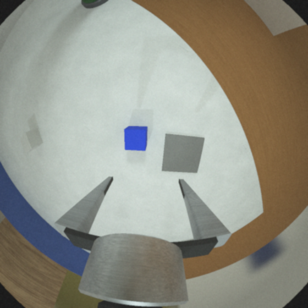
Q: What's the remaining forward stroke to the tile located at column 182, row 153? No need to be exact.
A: 10 centimeters
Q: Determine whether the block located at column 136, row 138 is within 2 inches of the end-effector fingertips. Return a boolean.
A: false
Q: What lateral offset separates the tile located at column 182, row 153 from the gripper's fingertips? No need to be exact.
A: 7 centimeters right
